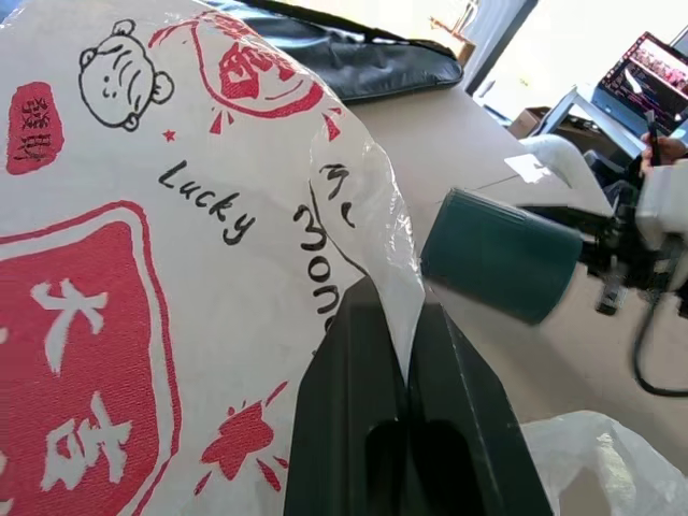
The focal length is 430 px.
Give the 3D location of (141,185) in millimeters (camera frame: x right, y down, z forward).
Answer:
(-68, -25, 142)

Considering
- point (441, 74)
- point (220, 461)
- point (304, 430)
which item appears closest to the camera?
point (304, 430)

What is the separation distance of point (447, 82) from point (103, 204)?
64.6cm

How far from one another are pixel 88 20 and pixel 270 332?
14.3cm

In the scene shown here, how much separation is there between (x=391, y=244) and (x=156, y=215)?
0.093 meters

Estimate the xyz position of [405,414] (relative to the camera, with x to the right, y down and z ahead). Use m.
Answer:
(0.009, 0.022, 0.061)

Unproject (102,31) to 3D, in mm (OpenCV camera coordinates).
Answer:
(-90, -86, 157)

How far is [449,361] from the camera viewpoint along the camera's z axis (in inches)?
2.59

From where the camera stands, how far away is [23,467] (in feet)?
0.387

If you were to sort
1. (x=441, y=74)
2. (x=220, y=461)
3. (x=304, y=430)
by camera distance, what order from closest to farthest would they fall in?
(x=304, y=430) < (x=220, y=461) < (x=441, y=74)

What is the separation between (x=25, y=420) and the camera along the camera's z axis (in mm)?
121

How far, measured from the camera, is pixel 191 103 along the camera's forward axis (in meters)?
0.139

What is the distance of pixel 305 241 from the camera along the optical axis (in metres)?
0.116

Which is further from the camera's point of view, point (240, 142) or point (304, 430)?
point (240, 142)

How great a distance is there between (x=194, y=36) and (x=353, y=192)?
0.303 ft

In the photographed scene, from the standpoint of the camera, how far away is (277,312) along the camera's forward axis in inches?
4.66

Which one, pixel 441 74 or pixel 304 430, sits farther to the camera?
pixel 441 74

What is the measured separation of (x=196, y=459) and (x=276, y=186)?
0.261ft

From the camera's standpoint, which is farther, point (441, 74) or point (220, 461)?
point (441, 74)

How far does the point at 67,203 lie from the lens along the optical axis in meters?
0.145

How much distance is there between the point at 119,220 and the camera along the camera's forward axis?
0.141 meters

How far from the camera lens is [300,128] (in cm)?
11.9
